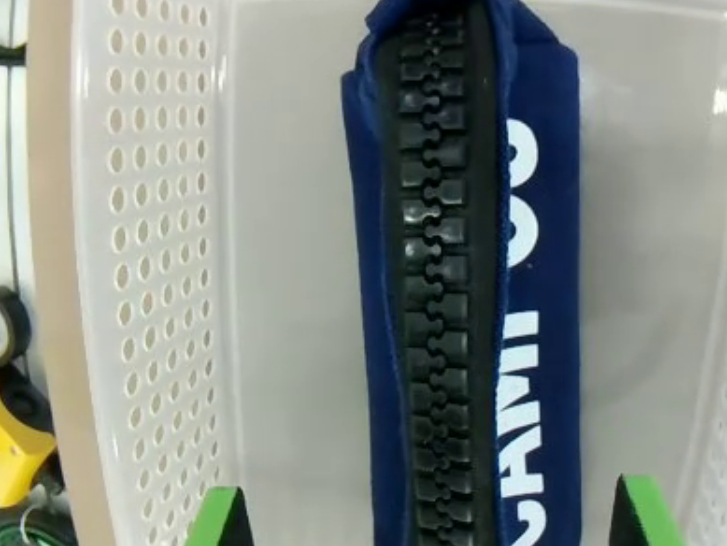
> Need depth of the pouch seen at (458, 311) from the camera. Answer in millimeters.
About 143 mm.
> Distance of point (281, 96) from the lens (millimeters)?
About 241 mm.
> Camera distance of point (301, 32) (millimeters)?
About 232 mm.
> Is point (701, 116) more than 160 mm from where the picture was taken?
Yes.
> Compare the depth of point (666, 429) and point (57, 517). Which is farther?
Point (57, 517).
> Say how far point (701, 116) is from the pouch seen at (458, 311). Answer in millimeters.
About 124 mm.
